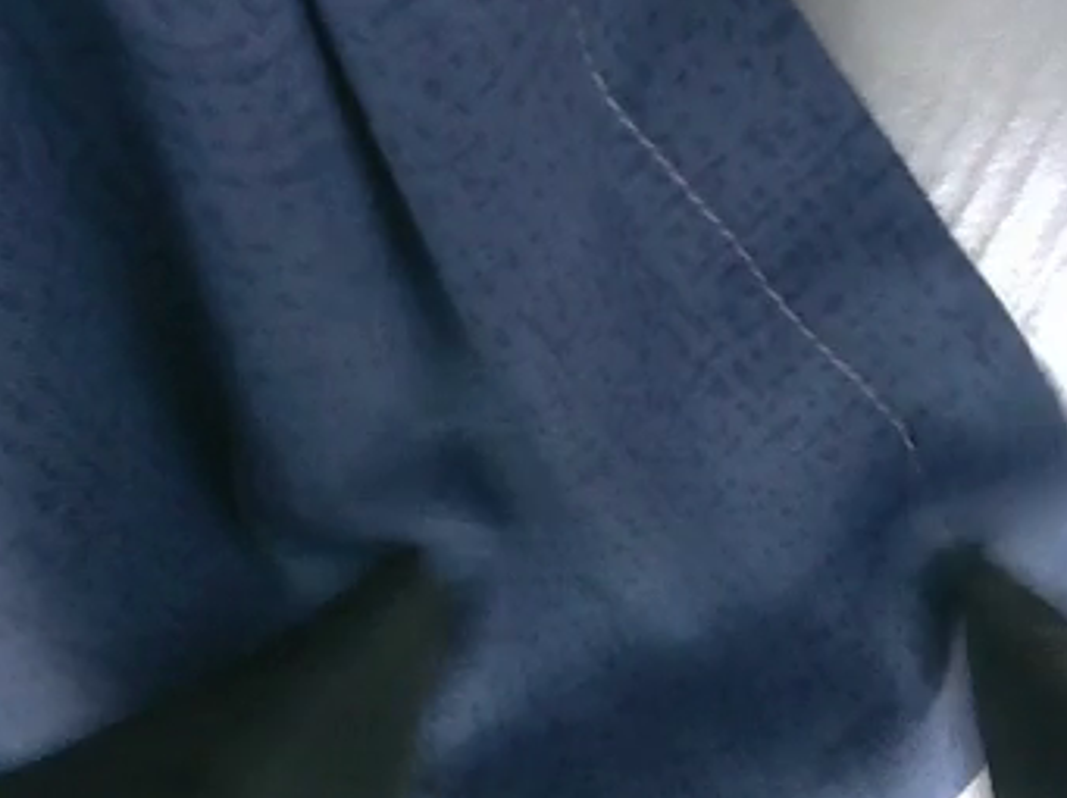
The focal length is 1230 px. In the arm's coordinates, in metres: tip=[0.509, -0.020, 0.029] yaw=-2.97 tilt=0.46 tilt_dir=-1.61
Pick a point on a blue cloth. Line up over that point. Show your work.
Blue cloth: at (251, 139)
Spot straight below the gripper: (690, 581)
Gap right in the image ≈ -0.043 m
Gap up in the image ≈ 0.056 m
Image right, in the arm's axes = (cos(yaw), sin(yaw)) = (cos(-2.97), sin(-2.97)) = (-0.985, -0.171)
Image up, in the arm's axes = (-sin(yaw), cos(yaw)) = (0.171, -0.985)
Move = gap right × image right + gap up × image up = -0.043 × (-0.985, -0.171) + 0.056 × (0.171, -0.985) = (0.052, -0.048) m
Target = tip + move = (0.509, -0.020) + (0.052, -0.048) = (0.561, -0.068) m
Length of the move = √(0.052² + (-0.048)²) = 0.071 m
Lined up before the move (within 0.02 m)? 0.071 ≥ 0.02, so no
